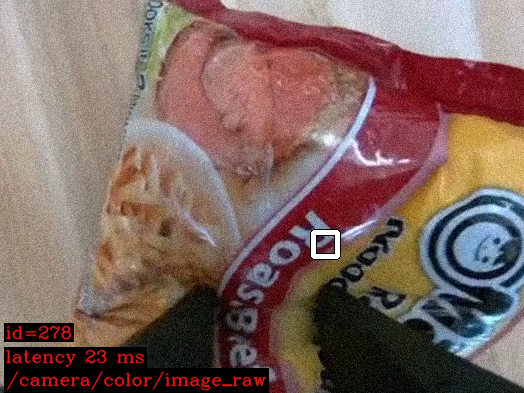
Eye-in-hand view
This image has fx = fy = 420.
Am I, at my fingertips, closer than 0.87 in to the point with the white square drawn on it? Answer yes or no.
No
